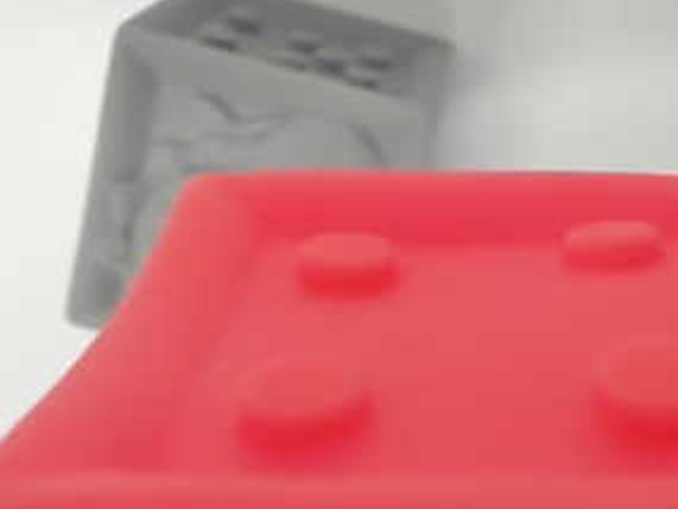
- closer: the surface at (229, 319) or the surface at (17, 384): the surface at (229, 319)
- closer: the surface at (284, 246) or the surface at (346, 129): the surface at (284, 246)
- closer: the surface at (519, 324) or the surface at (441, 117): the surface at (519, 324)
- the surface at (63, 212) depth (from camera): 26.8cm
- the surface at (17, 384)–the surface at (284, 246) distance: 20.4cm
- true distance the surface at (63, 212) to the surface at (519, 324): 20.0cm
